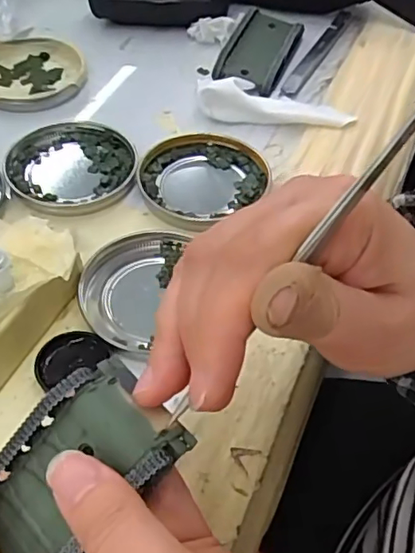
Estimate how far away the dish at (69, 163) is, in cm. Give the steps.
Opposite edges: (3, 168), (135, 168)
Real size ≈ 8.1 cm
Apparent size = 135 - 3 = 132 px
Focal length ≈ 570 px
Distance from the camera = focal length × real size / apparent size = 570 × 8.1 / 132 = 35.0 cm
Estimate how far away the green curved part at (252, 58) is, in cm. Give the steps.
Opposite edges: (296, 22), (260, 96)
Real size ≈ 6.1 cm
Apparent size = √((296 - 260)² + (96 - 22)²) = 82 px
Distance from the camera = focal length × real size / apparent size = 570 × 6.1 / 82 = 42.4 cm
